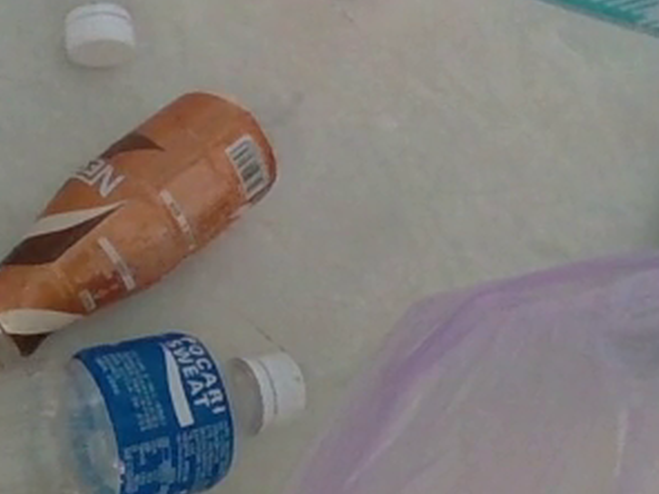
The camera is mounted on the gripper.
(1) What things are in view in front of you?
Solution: I can see an orange-brown bottle, a clear bottle with a blue label, a loose white cap, a translucent purplish plastic item and part of something teal, all on a pale surface.
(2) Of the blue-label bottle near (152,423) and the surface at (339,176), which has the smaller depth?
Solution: the blue-label bottle near (152,423)
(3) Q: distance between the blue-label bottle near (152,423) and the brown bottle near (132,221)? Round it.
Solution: approximately 3 inches
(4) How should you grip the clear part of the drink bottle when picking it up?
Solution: Grip it gently around the body, since the thin plastic could crush under too much force.
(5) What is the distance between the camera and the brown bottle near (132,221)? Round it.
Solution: approximately 13 inches
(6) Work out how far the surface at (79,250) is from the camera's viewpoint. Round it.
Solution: approximately 13 inches
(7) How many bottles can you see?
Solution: Two bottles
